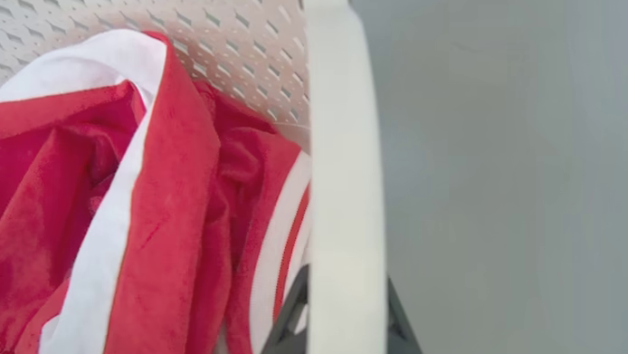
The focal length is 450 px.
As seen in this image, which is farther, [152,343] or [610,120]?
[610,120]

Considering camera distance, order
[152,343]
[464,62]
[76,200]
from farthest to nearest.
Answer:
1. [464,62]
2. [76,200]
3. [152,343]

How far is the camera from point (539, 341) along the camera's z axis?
0.639 ft

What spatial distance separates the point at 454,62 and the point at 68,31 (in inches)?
6.96

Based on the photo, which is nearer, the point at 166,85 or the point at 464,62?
the point at 166,85

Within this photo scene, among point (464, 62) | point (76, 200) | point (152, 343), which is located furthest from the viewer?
point (464, 62)

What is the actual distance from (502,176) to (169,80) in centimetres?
15.4

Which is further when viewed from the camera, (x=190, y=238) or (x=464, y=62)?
(x=464, y=62)

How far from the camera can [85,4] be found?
0.170m

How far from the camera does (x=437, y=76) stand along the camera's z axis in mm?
230

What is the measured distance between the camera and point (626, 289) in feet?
0.613

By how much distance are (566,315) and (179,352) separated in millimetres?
166

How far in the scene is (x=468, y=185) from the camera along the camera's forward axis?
216 millimetres

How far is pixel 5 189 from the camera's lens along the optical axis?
177 mm

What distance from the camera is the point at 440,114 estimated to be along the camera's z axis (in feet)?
0.744

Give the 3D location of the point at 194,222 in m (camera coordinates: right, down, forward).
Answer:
(-0.040, 0.016, 0.150)

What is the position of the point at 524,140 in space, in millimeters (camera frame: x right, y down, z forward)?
(101, -17, 209)

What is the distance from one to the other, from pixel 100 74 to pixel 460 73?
0.542 ft

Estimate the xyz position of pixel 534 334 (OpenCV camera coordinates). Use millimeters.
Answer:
(102, 73, 196)

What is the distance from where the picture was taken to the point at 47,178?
0.171m

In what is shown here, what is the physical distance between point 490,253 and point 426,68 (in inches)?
3.98

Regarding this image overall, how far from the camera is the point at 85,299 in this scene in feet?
0.451

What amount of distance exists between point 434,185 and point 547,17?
0.101 m
